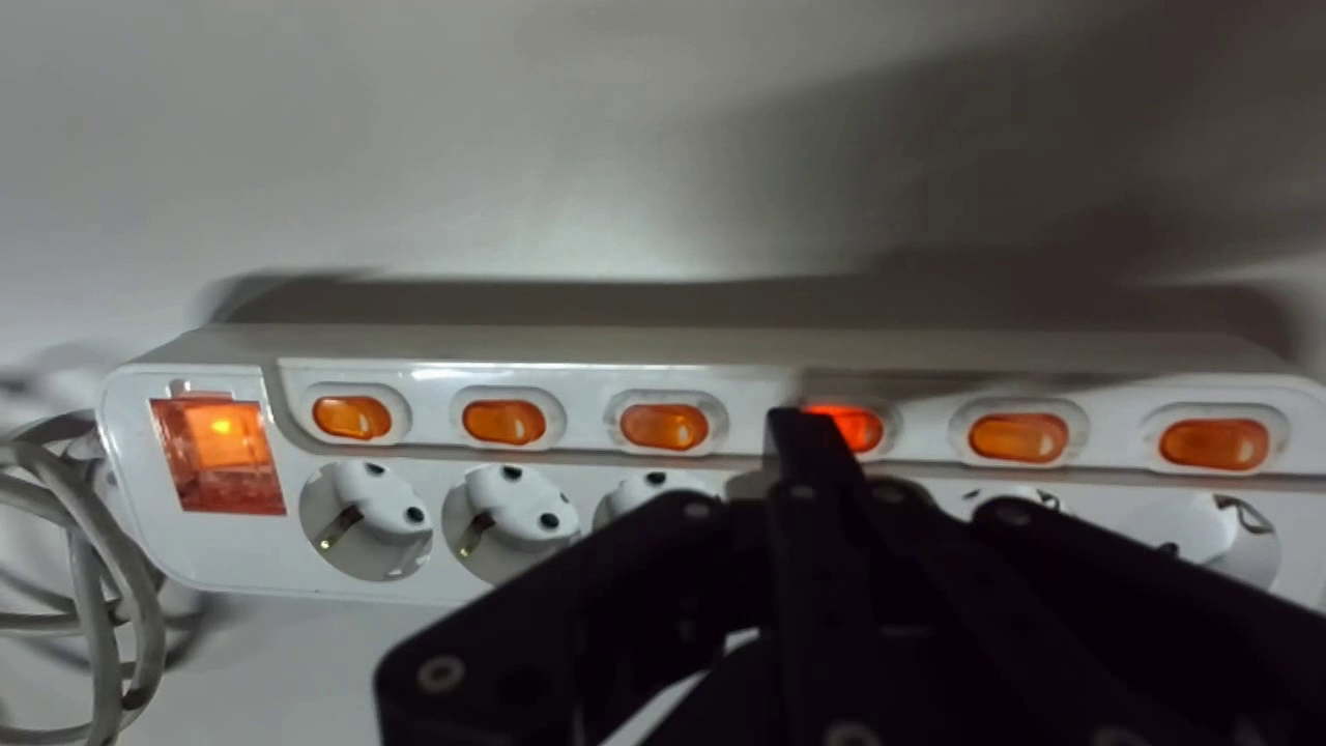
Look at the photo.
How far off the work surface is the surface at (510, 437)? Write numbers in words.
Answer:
thirty-six millimetres
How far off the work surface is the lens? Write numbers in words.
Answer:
two hundred four millimetres
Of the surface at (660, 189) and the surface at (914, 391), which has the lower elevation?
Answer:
the surface at (660, 189)
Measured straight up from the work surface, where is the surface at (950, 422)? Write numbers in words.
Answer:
thirty-five millimetres
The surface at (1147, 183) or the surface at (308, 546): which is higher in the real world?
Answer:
the surface at (308, 546)
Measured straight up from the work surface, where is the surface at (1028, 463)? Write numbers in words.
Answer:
thirty-six millimetres
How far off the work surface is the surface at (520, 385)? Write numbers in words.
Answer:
thirty-five millimetres
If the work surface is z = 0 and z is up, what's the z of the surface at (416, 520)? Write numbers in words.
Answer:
twenty millimetres
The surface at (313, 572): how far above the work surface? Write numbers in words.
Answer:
thirty-nine millimetres
